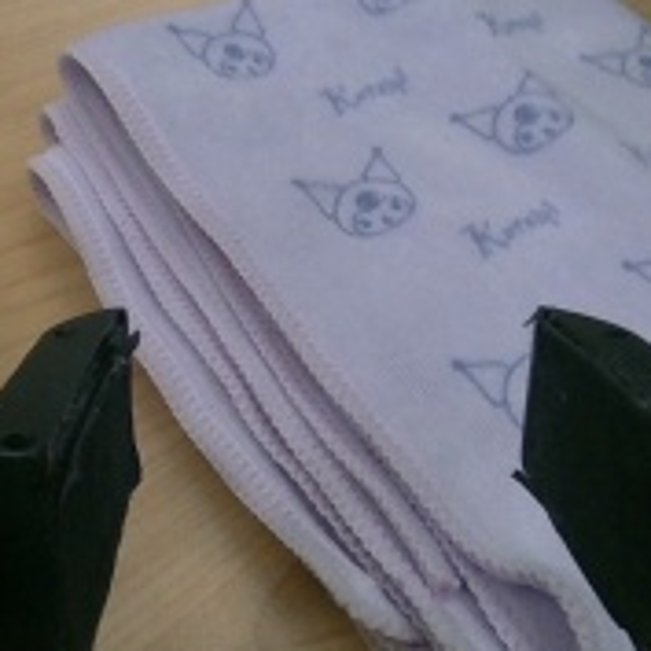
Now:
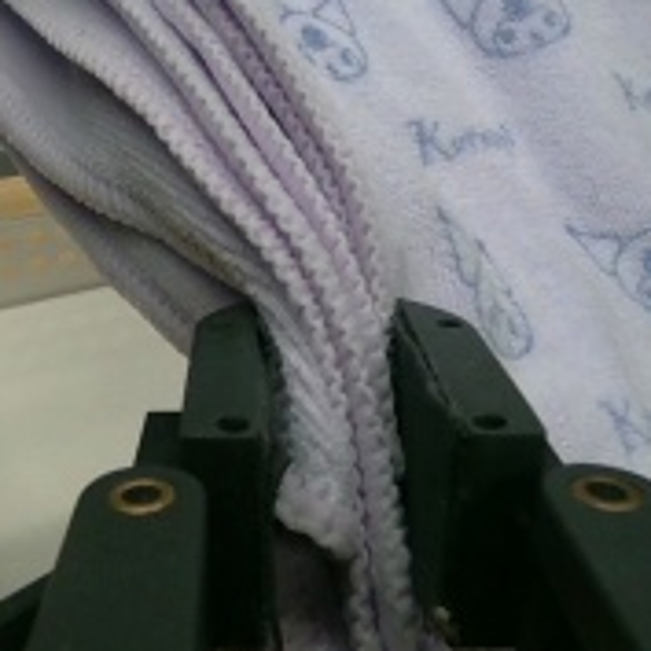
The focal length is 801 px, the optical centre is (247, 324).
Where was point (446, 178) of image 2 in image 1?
moved
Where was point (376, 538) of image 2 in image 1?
moved
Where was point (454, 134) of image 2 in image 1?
moved
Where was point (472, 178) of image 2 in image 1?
moved
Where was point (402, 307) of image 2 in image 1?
moved
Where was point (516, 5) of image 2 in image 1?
moved
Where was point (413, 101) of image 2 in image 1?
moved
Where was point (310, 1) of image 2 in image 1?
moved
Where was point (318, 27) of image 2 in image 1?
moved
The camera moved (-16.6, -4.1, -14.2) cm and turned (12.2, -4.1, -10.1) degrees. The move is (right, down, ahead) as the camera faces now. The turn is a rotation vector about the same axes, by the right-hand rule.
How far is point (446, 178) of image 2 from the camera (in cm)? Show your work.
Same point in image 1: it moved, so can't triangulate
Estimated depth ≈ 13.7 cm
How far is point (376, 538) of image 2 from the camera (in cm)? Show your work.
Same point in image 1: it moved, so can't triangulate
Estimated depth ≈ 9.1 cm
